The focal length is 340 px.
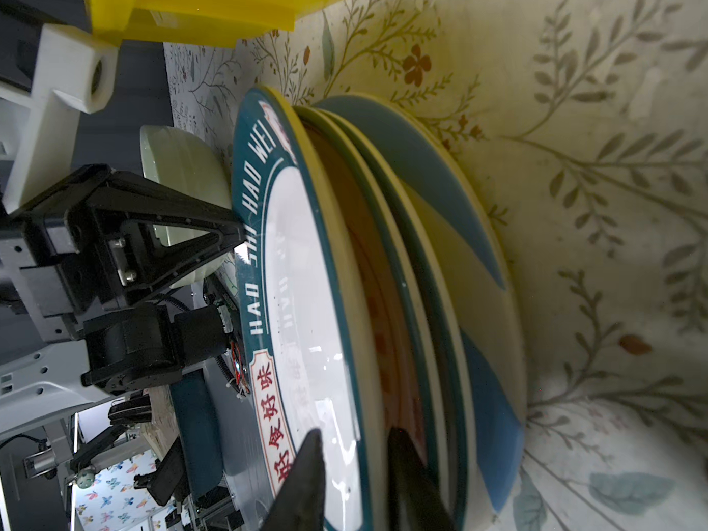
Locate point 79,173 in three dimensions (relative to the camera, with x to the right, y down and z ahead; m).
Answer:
(-0.168, -0.053, 0.210)

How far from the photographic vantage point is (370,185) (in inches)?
3.73

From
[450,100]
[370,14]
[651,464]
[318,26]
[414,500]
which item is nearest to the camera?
[414,500]

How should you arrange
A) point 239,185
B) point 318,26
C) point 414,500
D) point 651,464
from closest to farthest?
point 414,500 < point 651,464 < point 318,26 < point 239,185

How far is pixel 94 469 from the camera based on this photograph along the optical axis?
3.617 ft

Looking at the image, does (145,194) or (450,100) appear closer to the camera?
(450,100)

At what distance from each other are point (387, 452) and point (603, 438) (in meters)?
0.067

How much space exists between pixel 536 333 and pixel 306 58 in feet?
0.581

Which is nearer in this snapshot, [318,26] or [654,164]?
[654,164]

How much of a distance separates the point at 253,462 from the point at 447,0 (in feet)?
1.864

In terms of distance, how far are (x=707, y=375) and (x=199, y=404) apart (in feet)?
2.693

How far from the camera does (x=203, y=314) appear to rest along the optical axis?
43.4 centimetres

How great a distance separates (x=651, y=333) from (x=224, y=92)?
351 mm

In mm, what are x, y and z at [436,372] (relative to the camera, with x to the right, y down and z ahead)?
(20, 25, 86)

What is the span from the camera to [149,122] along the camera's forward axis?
0.589 metres

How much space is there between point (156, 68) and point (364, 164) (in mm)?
640

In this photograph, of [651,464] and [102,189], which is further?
[102,189]

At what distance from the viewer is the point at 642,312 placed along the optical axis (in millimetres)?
86

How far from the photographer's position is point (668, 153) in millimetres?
76

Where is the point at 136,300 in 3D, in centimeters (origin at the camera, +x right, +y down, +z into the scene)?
(-13.5, 2.0, 21.6)

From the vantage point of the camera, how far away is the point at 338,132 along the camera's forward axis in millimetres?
107

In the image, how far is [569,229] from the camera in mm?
96

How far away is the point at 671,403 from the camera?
0.085m
